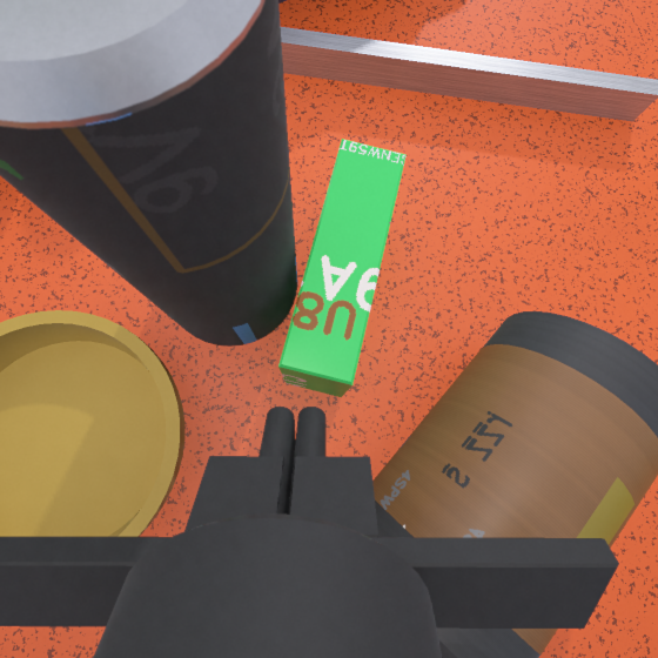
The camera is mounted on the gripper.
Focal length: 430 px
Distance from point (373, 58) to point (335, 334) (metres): 0.139m
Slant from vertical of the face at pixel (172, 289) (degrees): 0°
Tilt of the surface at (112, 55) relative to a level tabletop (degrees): 45°
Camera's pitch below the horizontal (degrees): 76°
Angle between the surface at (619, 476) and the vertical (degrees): 70°
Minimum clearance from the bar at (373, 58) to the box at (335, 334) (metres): 0.067m
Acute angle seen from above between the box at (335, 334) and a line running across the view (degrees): 76°
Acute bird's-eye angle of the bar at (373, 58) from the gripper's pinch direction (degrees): 7°
